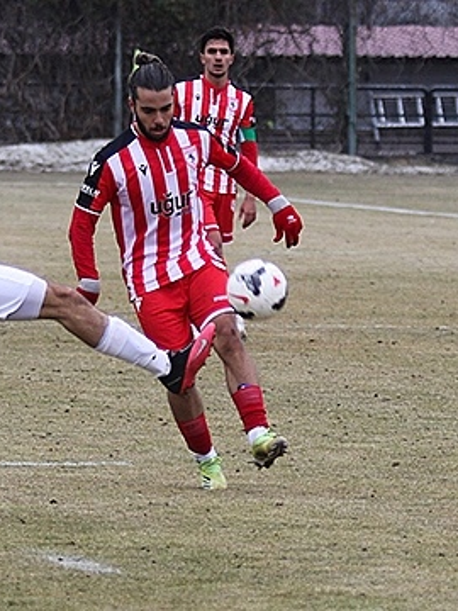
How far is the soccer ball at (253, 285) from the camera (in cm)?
1814.1
